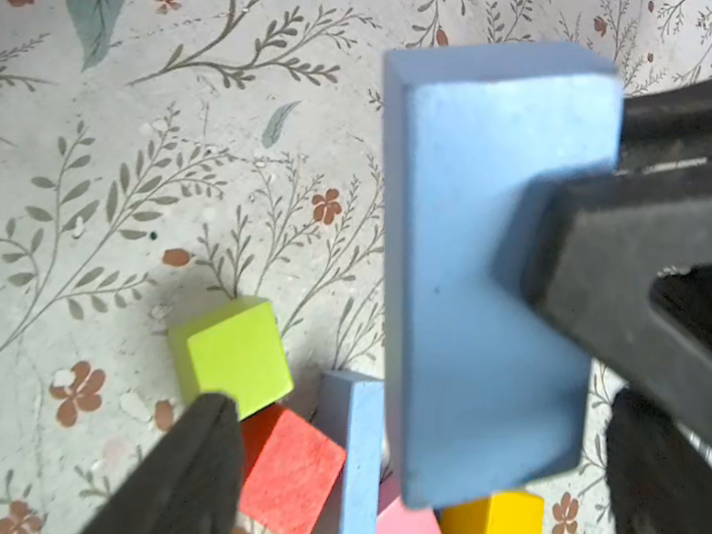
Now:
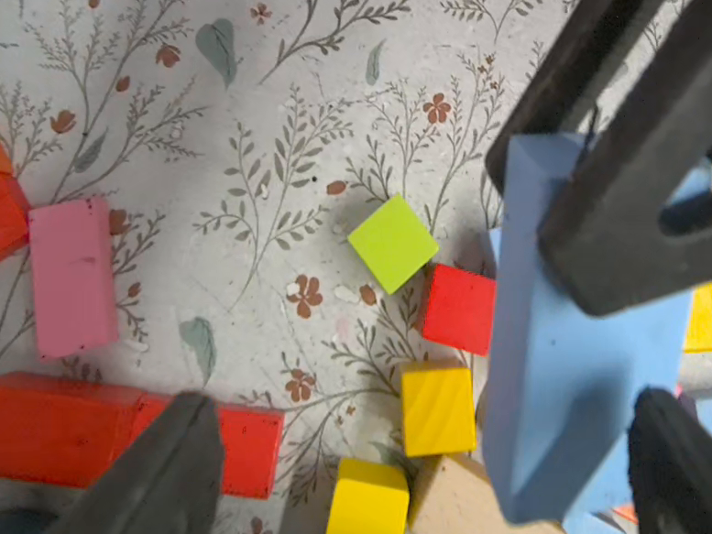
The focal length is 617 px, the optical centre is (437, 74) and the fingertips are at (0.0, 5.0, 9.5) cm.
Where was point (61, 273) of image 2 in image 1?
out of view
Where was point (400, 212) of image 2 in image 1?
[261, 318]
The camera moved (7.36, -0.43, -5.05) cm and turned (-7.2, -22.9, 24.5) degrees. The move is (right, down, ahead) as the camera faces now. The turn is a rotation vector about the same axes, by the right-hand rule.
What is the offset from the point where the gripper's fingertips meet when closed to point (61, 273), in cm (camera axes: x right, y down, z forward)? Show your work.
Match in image 1: out of view, so can't triangulate
Depth by eye ≈ 26.1 cm
Right of the camera ≈ -15.8 cm
Down from the camera ≈ 7.9 cm
From the fingertips = (right, down, depth) - fingertips = (-15.8, 7.9, 26.1) - (0.0, 5.0, 9.5) = (-15.8, 2.9, 16.6) cm
Between the fingers? no
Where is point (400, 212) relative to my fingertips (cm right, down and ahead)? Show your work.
Match in image 1: (261, 318)
Lens distortion: small
With the camera's turn undone = (261, 318) rotated by (7.2, 22.9, -24.5) degrees = (603, 230)
Parallax in x = 603 - 400 = 203 px
Pixels from centre = 603 - 437 = 166 px
Depth = (focal length × move right - pixels from centre × move ahead) / parallax = (617 × 7.36 - 166 × (-5.05)) / 203 = (4541.12 - (-838.3)) / 203 = 5379.42 / 203 = 26.5 cm
Right of the camera ≈ -1.6 cm
Down from the camera ≈ 5.6 cm
From the fingertips = (right, down, depth) - fingertips = (-1.6, 5.6, 26.5) - (0.0, 5.0, 9.5) = (-1.6, 0.6, 17.0) cm
Between the fingers? no
